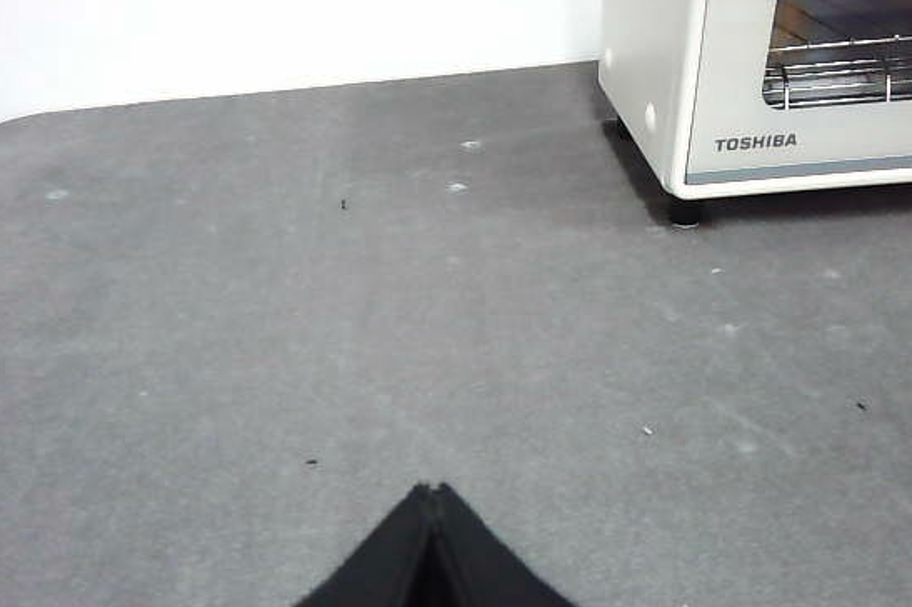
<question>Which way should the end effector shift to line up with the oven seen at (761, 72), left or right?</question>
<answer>Confirmed: right.</answer>
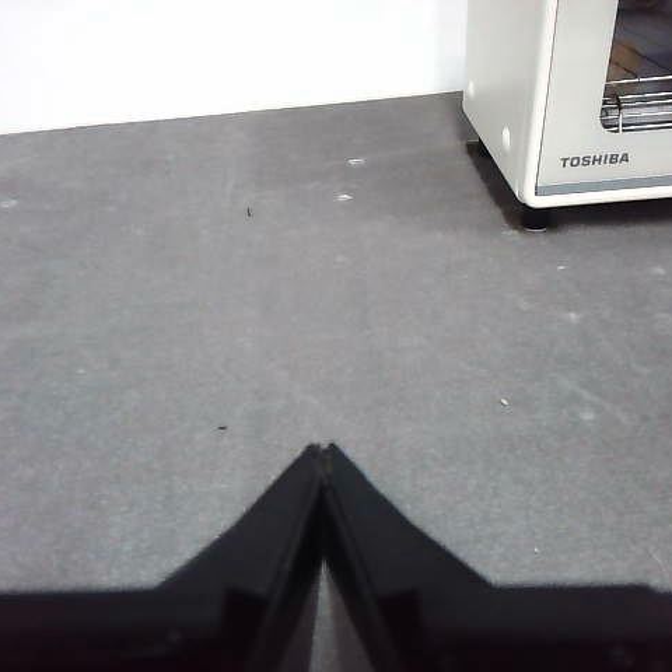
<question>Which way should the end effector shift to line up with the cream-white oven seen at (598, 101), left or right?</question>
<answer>Confirmed: right.</answer>
